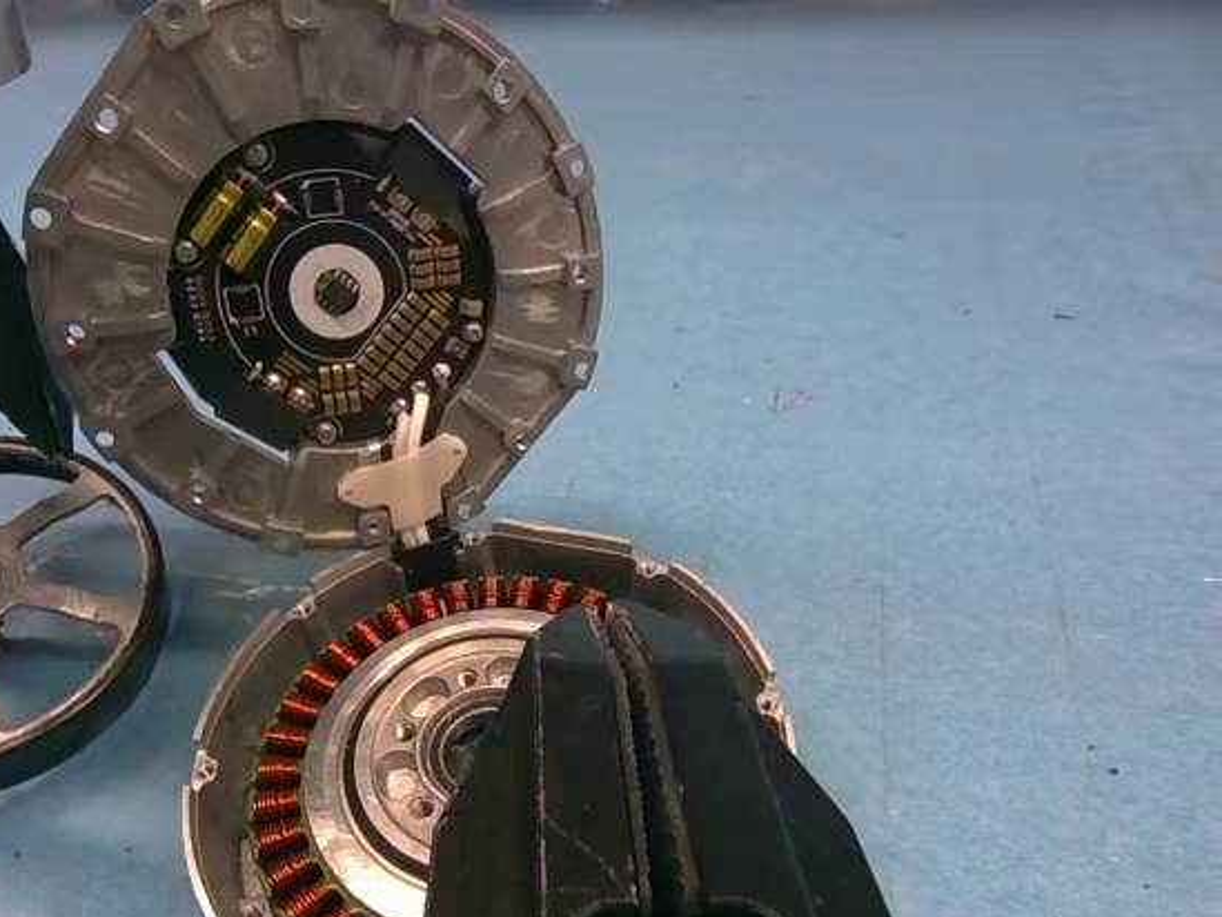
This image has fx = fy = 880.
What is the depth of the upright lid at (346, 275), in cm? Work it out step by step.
Physical span ≈ 9.3 cm
Edges: (32, 275), (599, 275)
Span in pixels = 599 − 32 = 567 px
Distance = focal length × physical span / span in pixels = 880 × 9.3 / 567 = 14.4 cm
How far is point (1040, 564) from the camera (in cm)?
19.6
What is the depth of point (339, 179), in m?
0.144
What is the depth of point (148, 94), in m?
0.129
